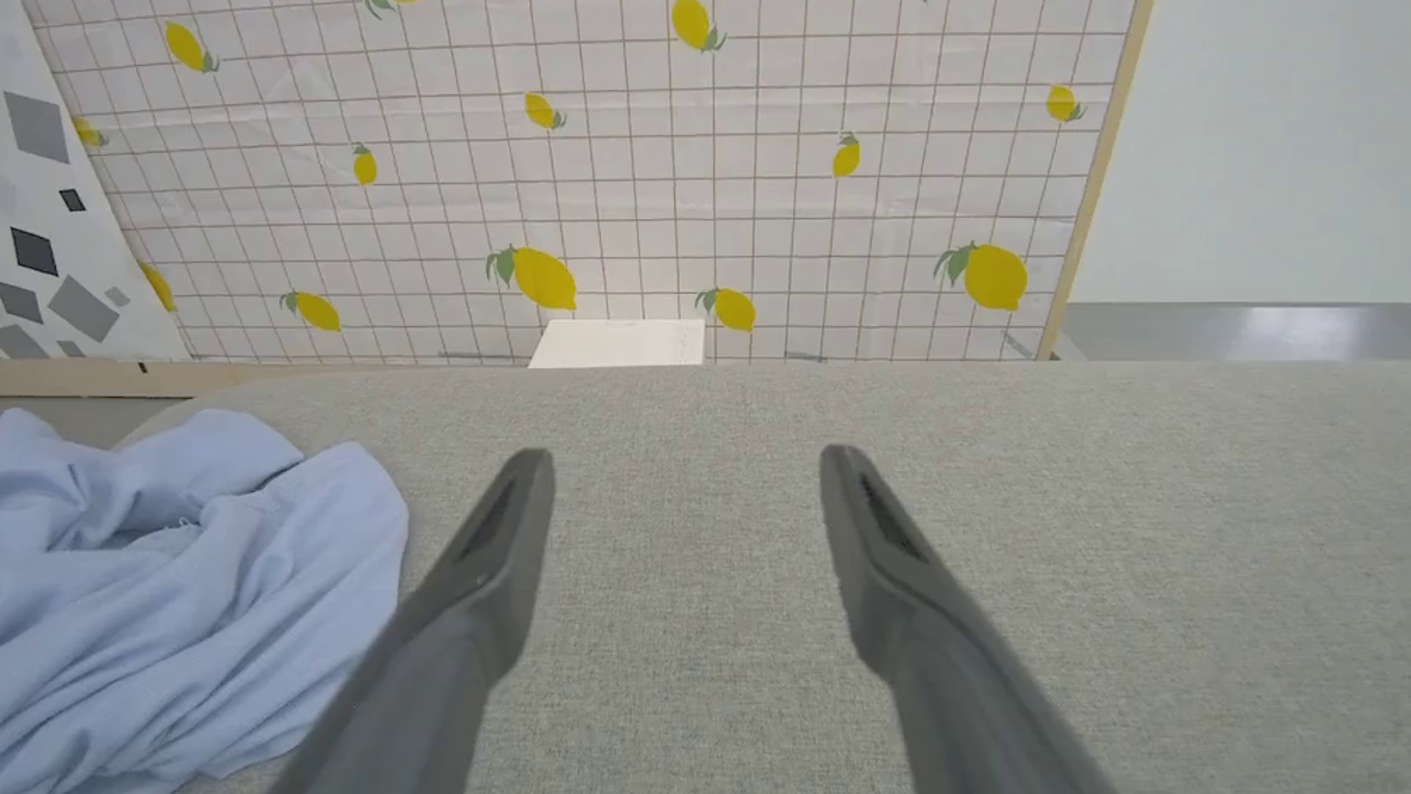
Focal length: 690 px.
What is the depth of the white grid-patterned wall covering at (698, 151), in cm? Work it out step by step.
Real size ≈ 124.9 cm
Opposite edges: (94, 151), (1094, 151)
Size in pixels = 1094 - 94 = 1000 px
Distance = focal length * real size / size in pixels = 690 * 124.9 / 1000 = 86.2 cm
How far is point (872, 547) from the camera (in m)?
0.090
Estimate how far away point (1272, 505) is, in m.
0.296
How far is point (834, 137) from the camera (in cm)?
80.8
